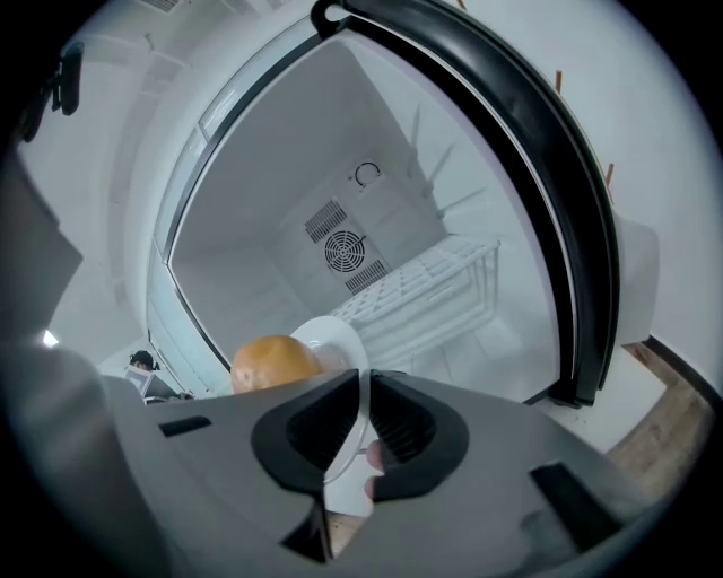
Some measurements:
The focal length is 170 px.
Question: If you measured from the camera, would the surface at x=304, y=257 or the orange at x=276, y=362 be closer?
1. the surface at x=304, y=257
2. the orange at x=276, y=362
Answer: 2. the orange at x=276, y=362

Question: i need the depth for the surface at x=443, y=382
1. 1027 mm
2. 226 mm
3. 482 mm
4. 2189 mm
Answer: 2. 226 mm

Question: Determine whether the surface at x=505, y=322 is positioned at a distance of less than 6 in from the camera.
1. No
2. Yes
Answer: 1. No

